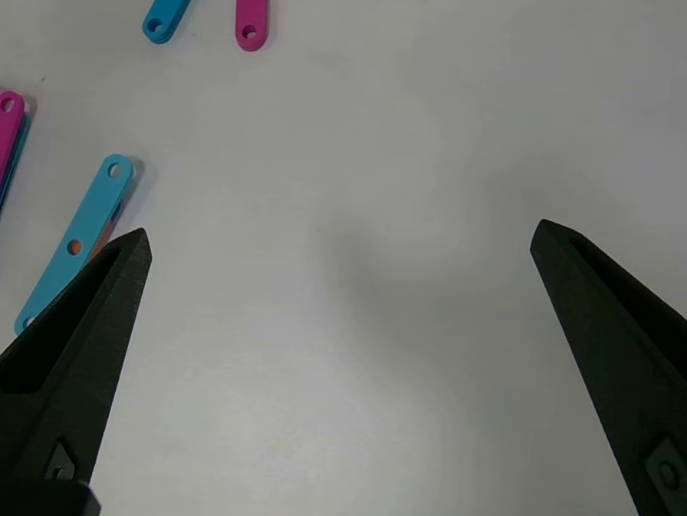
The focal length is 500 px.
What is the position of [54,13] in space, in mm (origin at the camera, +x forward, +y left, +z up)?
(317, 193, 163)

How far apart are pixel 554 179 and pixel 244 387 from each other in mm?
194

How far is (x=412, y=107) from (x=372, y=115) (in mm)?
23

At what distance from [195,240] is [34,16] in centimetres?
19.9

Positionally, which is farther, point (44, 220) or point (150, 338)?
point (44, 220)

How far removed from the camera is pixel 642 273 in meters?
0.254

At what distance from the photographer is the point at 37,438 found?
0.067 meters

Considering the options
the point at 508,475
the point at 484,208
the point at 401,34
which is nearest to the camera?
the point at 508,475

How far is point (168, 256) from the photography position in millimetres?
279

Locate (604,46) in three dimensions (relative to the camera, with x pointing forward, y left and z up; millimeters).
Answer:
(276, -138, 112)

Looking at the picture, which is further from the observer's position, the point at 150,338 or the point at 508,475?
the point at 150,338

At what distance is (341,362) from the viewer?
25.9cm

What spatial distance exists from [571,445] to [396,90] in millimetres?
202

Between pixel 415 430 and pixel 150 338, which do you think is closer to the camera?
pixel 415 430

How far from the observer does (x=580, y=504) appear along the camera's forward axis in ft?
0.777

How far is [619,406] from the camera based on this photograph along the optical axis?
0.308 feet

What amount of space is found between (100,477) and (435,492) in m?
0.177

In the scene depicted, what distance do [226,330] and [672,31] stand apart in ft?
0.927

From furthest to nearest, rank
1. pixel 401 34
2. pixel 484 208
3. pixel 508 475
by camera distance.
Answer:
pixel 401 34, pixel 484 208, pixel 508 475

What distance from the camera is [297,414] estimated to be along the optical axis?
0.839ft

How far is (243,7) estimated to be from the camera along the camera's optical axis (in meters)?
0.293

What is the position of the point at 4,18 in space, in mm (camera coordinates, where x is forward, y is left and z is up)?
(320, 230, 163)

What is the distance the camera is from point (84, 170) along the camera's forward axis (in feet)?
0.965
